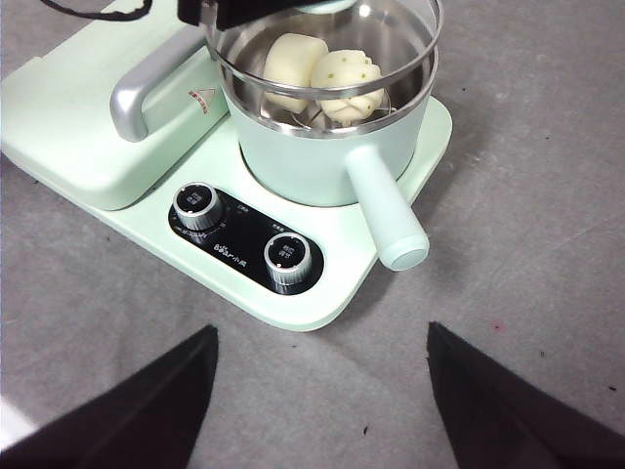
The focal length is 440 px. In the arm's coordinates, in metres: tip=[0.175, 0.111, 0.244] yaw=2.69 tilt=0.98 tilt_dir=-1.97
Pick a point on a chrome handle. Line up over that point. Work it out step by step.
Chrome handle: pixel (131, 90)
Going straight down, the gripper lands at: (343, 459)
Offset right in the picture ≈ -0.146 m
Offset up in the picture ≈ 0.223 m
Picture right, in the arm's axes = (cos(yaw), sin(yaw)) = (cos(2.69), sin(2.69)) = (-0.900, 0.436)
Picture up, in the arm's axes = (-sin(yaw), cos(yaw)) = (-0.436, -0.900)
Move = offset right · picture right + offset up · picture up = -0.146 · (-0.900, 0.436) + 0.223 · (-0.436, -0.900) = (0.034, -0.264) m
Target = tip + move = (0.175, 0.111) + (0.034, -0.264) = (0.209, -0.153) m
Distance to move = √(0.034² + (-0.264)²) = 0.266 m
Lined up before the move (within 0.02 m)? 0.266 ≥ 0.02, so no
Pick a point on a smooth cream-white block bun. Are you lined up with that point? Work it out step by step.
Smooth cream-white block bun: pixel (294, 56)
Going straight down, the gripper lands at: (343, 459)
Offset right in the picture ≈ -0.028 m
Offset up in the picture ≈ 0.254 m
Picture right, in the arm's axes = (cos(yaw), sin(yaw)) = (cos(2.69), sin(2.69)) = (-0.900, 0.436)
Picture up, in the arm's axes = (-sin(yaw), cos(yaw)) = (-0.436, -0.900)
Move = offset right · picture right + offset up · picture up = -0.028 · (-0.900, 0.436) + 0.254 · (-0.436, -0.900) = (-0.086, -0.241) m
Target = tip + move = (0.175, 0.111) + (-0.086, -0.241) = (0.089, -0.130) m
Distance to move = √((-0.086)² + (-0.241)²) = 0.256 m
Lined up (within 0.02 m)? 0.256 ≥ 0.02, so no
